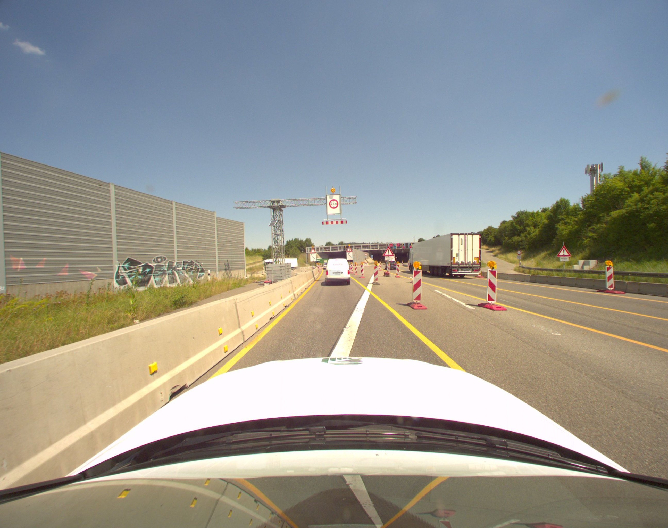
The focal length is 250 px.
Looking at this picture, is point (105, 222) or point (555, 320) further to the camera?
point (105, 222)

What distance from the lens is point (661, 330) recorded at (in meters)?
5.43

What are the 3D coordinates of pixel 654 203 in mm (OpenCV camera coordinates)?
(27834, -5117, 22053)

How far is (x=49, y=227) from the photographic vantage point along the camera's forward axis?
10682mm

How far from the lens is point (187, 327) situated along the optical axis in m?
3.47

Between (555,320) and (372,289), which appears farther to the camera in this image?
(372,289)

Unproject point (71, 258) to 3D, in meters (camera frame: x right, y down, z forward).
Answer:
(-12.21, -0.16, 11.40)

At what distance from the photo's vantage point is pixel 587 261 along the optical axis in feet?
85.9

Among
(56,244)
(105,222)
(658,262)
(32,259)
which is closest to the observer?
(32,259)

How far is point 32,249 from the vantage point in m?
10.2

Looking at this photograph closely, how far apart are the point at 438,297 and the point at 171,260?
16858mm

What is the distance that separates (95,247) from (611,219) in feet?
145

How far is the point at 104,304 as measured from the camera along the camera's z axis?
788cm

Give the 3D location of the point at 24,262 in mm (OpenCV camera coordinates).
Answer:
(-12462, -21, 9908)

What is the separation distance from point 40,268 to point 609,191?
50.0 m

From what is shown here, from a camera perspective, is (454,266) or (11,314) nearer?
(11,314)

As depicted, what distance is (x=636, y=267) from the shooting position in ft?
62.1

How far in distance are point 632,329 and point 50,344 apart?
1231 cm

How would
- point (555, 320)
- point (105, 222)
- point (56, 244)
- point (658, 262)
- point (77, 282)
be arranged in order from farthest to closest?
point (658, 262)
point (105, 222)
point (77, 282)
point (56, 244)
point (555, 320)

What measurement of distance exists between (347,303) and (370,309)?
1.59 m

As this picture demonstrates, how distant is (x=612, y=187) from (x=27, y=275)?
50.1m

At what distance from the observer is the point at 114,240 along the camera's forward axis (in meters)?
13.3

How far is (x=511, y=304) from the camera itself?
28.6 feet
